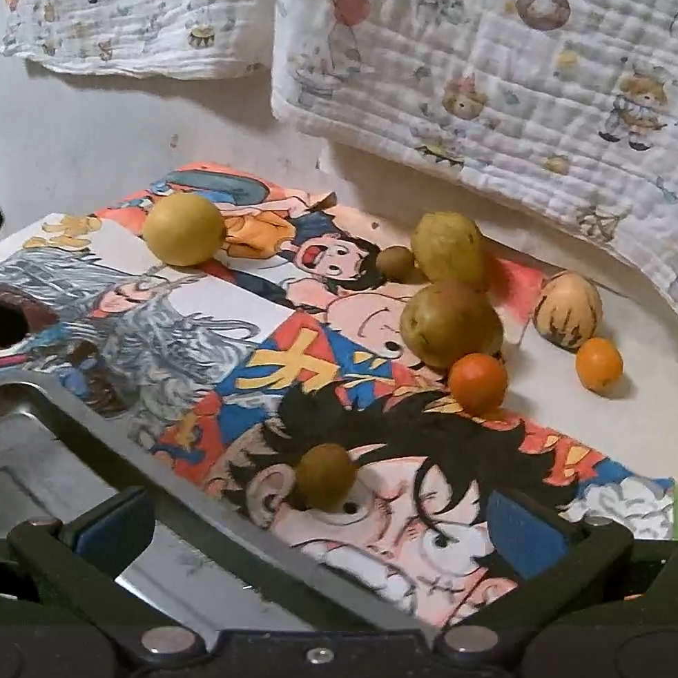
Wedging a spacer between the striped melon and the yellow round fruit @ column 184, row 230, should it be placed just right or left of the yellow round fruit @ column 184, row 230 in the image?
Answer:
right
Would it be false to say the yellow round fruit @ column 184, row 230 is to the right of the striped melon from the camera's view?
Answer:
yes
